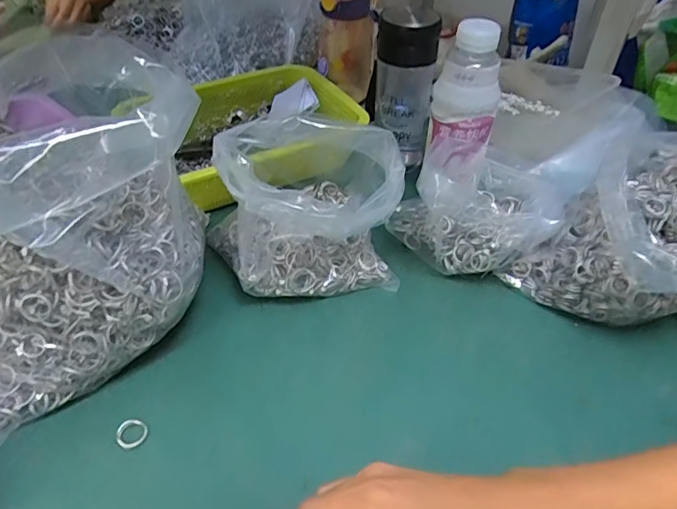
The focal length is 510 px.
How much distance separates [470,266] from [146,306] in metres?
0.298

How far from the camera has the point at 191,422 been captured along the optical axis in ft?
1.315

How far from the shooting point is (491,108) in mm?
518

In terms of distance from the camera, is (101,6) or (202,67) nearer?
(202,67)

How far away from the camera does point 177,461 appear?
37.6 cm

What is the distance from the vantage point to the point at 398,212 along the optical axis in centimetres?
57.1

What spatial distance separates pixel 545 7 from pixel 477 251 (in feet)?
6.233

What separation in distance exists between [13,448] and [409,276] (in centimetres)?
36.2

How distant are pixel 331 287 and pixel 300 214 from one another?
110 millimetres

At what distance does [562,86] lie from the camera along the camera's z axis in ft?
2.447

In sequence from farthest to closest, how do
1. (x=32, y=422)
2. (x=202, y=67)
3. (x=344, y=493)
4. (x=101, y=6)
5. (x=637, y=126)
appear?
(x=101, y=6) → (x=202, y=67) → (x=637, y=126) → (x=32, y=422) → (x=344, y=493)

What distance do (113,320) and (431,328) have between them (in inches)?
10.53

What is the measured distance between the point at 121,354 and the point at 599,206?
419mm

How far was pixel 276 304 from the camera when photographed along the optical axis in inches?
18.97

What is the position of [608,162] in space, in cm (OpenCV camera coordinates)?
(23.4, -8.0, 44.3)

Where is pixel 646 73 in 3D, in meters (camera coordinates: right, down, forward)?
(0.911, -0.535, 1.507)

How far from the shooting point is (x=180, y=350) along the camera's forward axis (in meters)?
0.447

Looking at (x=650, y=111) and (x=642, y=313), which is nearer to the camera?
(x=642, y=313)

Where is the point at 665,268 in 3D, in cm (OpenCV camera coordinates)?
(25.3, 1.1, 39.6)

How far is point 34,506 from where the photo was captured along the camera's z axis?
34.4 centimetres

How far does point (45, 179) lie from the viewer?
34.3 centimetres

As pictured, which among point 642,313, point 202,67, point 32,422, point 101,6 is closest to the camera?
point 32,422

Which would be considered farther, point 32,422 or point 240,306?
point 240,306
